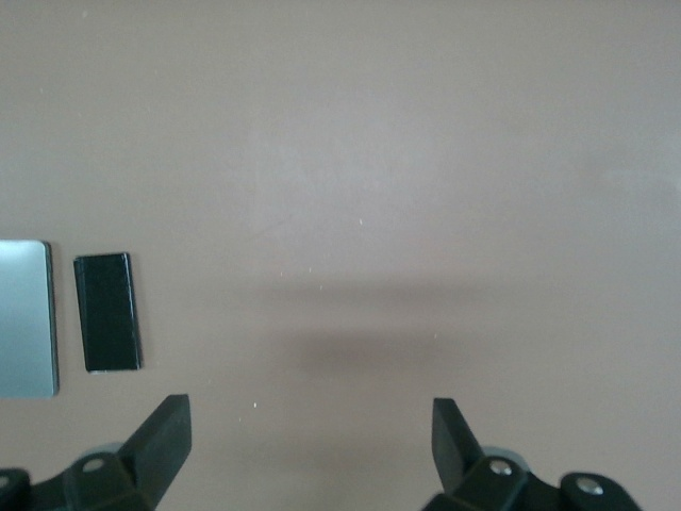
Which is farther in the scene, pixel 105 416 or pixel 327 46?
pixel 105 416

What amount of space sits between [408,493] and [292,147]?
0.493 metres

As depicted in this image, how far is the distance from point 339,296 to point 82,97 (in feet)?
1.378

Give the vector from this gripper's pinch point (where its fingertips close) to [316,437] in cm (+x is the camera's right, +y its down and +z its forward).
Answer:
(-2.6, 18.5, 39.6)

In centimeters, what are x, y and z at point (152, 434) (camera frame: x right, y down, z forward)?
(-5.6, 5.3, 12.1)

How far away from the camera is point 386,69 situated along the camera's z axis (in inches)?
20.36

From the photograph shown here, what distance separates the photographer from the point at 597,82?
0.515m

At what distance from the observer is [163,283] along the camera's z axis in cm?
54.4

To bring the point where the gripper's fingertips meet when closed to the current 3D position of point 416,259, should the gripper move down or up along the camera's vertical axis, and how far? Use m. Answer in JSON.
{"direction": "up", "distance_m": 0.057}

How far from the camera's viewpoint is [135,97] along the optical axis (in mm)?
524

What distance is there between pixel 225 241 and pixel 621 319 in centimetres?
53.4

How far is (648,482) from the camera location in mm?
558

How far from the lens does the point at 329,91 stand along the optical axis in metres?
0.520

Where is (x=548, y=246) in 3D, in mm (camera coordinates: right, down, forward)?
(267, -14, 533)

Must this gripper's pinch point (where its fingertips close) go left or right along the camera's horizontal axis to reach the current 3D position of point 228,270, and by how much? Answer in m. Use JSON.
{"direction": "left", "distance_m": 0.140}

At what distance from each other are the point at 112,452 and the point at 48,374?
567 mm

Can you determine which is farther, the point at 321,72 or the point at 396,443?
the point at 396,443

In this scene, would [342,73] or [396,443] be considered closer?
[342,73]

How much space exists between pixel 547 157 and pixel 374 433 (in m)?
0.430

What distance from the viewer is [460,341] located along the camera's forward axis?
21.47 inches

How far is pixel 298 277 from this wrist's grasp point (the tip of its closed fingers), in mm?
382

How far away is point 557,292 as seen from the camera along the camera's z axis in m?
0.538

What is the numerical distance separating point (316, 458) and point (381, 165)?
0.404m

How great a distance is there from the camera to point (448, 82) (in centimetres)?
51.7

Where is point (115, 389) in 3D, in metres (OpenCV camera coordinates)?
(-0.311, 0.180, 0.558)
